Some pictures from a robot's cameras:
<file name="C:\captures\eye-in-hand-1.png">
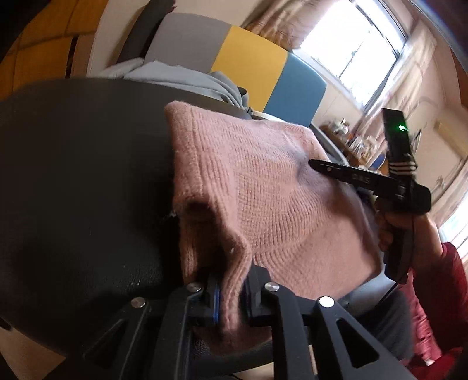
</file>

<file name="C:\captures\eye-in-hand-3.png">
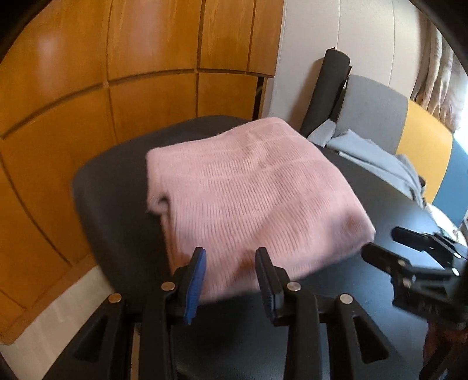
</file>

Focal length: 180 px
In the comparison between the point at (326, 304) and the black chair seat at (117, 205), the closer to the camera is the point at (326, 304).
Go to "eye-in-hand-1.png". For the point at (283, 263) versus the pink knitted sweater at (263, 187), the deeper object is the pink knitted sweater at (263, 187).
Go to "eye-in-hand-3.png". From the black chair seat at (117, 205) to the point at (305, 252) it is 0.25 meters.
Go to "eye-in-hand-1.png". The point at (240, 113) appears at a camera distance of 0.46 meters.
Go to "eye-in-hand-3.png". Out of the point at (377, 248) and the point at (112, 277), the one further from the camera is the point at (112, 277).
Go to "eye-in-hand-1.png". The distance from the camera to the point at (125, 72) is 0.50 meters.
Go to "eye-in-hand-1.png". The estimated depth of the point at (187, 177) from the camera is 0.11 meters.
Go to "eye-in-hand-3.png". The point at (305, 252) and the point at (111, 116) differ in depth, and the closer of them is the point at (305, 252).
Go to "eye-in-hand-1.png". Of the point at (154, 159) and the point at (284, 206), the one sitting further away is the point at (154, 159).
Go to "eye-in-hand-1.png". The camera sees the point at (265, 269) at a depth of 0.09 meters.
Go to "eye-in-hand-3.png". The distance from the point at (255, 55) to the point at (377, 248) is 1.11 meters.
